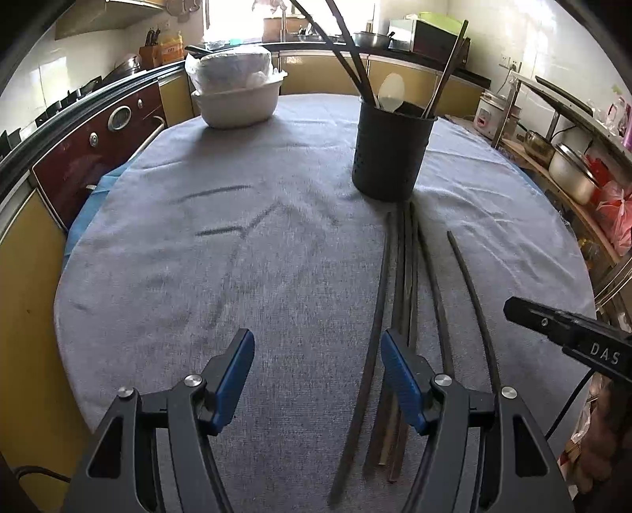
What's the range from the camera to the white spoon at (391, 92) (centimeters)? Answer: 20.0 centimetres
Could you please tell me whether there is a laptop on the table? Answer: No, there is no laptop on the table.
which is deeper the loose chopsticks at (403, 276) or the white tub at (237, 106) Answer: The white tub
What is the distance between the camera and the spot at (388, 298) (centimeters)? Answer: 17.7 centimetres
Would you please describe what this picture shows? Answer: A kitchen with a round table covered in grey cloth, where long dark sticks lie beside and stand in a dark holder, with two black and blue gripper jaws in the foreground.
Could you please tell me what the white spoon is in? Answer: The dark cylindrical holder.
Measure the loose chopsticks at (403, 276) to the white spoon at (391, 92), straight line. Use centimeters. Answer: 19.7 centimetres
